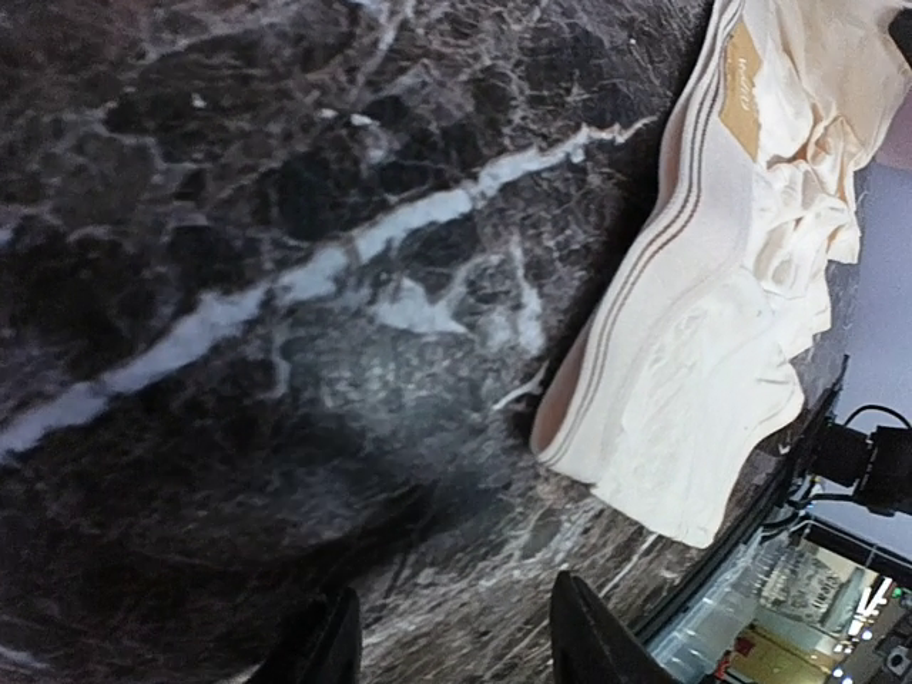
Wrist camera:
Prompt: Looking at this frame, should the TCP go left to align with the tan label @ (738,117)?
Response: No.

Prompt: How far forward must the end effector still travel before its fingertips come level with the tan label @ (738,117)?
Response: 7.7 centimeters.

